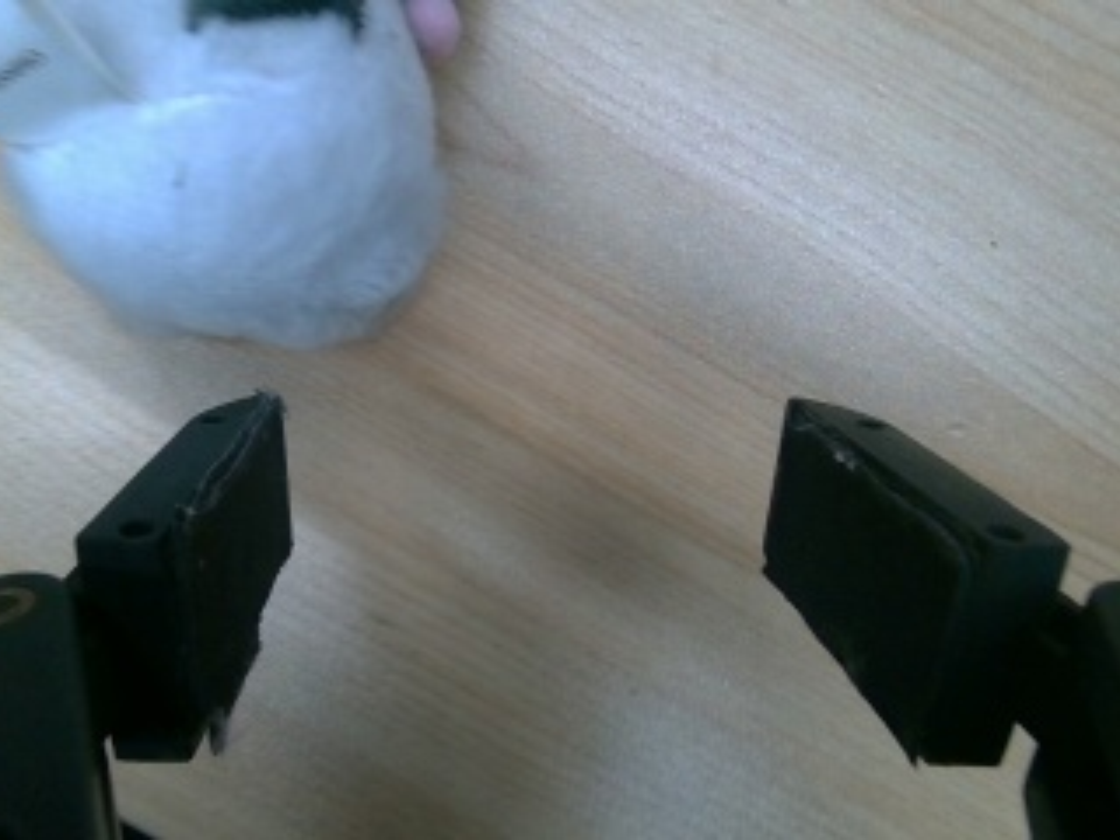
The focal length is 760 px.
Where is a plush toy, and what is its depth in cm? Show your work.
Location: (229, 201)
Edge pixels: (5, 173), (439, 173)
Size in pixels = 439 - 5 = 434 px
Actual size ≈ 5.0 cm
Depth = focal length × actual size / size in pixels = 760 × 5.0 / 434 = 8.8 cm
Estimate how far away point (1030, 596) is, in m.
0.066
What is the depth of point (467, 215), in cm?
12.9
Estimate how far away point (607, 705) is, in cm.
13.2
